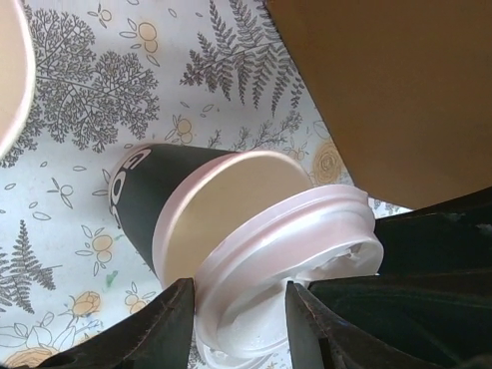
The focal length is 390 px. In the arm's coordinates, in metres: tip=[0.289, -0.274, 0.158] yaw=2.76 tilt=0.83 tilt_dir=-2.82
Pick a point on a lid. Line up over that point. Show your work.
Lid: pixel (314, 236)
Going straight down, the gripper lands at: (240, 290)
Error right in the picture ≈ 0.018 m
Error up in the picture ≈ 0.023 m
Picture right, in the arm's axes = (cos(yaw), sin(yaw)) = (cos(2.76), sin(2.76)) = (-0.928, 0.372)
Picture up, in the arm's axes = (-sin(yaw), cos(yaw)) = (-0.372, -0.928)
Move = error right · picture right + error up · picture up = 0.018 · (-0.928, 0.372) + 0.023 · (-0.372, -0.928) = (-0.025, -0.015) m
Target = tip + move = (0.289, -0.274) + (-0.025, -0.015) = (0.264, -0.289) m
Length of the move = √((-0.025)² + (-0.015)²) = 0.029 m
Lined up before the move (within 0.02 m)? 0.029 ≥ 0.02, so no
